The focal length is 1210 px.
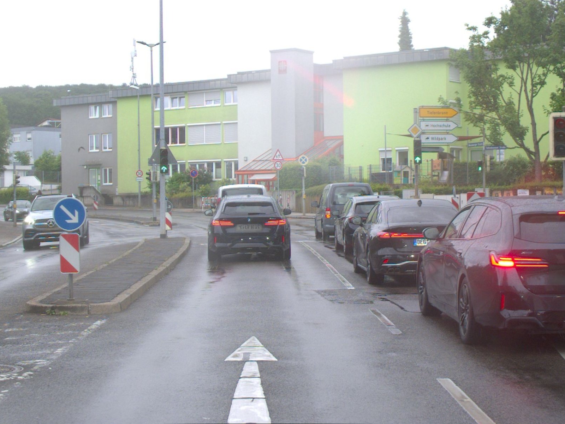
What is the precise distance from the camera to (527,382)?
1114cm

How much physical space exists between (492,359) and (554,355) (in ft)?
1.85

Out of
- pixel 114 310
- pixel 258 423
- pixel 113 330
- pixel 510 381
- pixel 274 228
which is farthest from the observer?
pixel 274 228

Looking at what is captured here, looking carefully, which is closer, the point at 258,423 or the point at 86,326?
the point at 258,423

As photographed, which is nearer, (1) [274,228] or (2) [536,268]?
(2) [536,268]

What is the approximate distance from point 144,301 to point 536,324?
6871 millimetres

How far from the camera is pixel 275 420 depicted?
7990 millimetres

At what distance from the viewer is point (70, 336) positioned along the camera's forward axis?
41.2ft

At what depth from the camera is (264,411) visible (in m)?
8.41

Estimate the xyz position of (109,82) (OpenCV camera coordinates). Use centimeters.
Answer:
(-223, -165, 1551)

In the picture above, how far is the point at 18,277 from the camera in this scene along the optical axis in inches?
602

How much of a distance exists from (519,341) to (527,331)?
0.39 ft

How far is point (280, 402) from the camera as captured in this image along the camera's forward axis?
8.80 meters

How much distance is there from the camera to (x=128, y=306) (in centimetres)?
1538

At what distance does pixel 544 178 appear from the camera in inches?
3044

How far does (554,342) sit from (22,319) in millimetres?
7081

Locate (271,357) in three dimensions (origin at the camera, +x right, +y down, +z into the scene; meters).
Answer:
(-0.10, 1.34, 11.27)

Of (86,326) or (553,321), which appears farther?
(86,326)

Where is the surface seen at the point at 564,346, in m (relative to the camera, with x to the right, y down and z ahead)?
(2.66, 1.26, 11.45)

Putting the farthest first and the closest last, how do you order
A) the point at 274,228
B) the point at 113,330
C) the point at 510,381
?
the point at 274,228, the point at 113,330, the point at 510,381

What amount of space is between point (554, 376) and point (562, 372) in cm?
10

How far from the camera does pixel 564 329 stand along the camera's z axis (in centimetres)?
1124

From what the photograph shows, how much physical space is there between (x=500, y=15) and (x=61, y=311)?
55.0m
